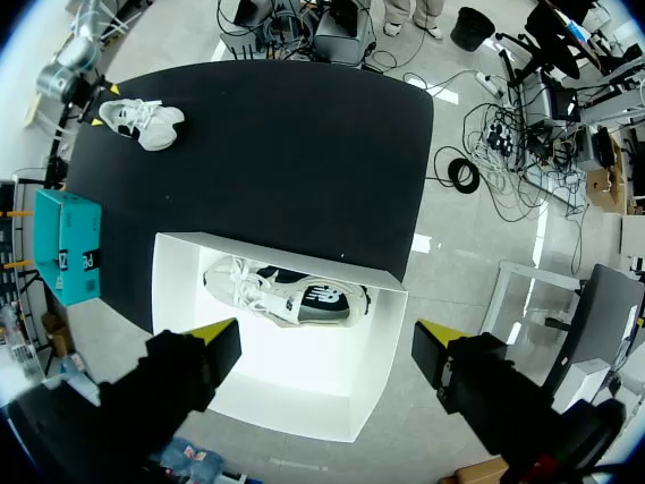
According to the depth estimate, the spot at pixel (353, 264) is 43 centimetres from the camera.
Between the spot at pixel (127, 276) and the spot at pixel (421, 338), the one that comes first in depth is the spot at pixel (421, 338).
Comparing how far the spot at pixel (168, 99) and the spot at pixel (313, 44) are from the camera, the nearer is the spot at pixel (168, 99).
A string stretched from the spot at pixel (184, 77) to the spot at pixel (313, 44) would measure 84 centimetres.
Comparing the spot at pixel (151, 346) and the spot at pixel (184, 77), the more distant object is the spot at pixel (184, 77).
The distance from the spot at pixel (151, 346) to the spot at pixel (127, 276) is 61 centimetres.
